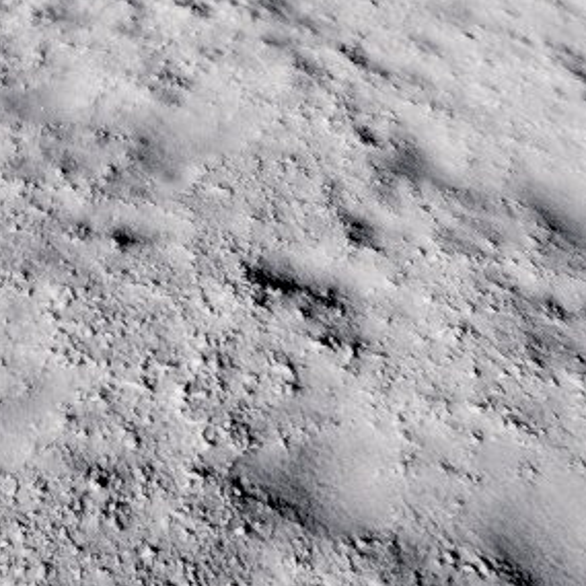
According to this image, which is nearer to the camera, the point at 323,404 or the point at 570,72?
the point at 323,404

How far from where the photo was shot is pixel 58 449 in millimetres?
4474

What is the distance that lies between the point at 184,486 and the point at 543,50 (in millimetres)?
8024

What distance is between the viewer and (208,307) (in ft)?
18.2

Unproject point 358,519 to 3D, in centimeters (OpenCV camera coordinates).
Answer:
(39, 137, 383)

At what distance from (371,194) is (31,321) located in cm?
323

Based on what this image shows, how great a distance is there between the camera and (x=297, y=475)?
4.15m

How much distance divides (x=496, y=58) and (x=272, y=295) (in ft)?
18.0

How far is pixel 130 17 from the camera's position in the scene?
993 cm

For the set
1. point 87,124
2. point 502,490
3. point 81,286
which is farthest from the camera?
point 87,124

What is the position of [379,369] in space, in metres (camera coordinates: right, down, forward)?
(0.65, 0.57, 4.90)

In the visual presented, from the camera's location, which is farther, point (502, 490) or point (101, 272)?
point (101, 272)

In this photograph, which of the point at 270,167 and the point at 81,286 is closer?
the point at 81,286

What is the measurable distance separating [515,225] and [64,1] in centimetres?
693

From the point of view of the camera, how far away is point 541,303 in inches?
212

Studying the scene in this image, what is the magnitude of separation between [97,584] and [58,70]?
22.1 feet

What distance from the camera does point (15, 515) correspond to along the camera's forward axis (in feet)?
13.4

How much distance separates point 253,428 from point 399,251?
2349 millimetres

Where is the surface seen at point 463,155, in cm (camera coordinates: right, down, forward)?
(189, -146, 741)

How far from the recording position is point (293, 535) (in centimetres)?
378

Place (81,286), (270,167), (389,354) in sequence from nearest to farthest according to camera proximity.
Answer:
(389,354)
(81,286)
(270,167)

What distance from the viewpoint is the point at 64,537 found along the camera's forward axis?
154 inches

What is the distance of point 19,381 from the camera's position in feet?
16.5
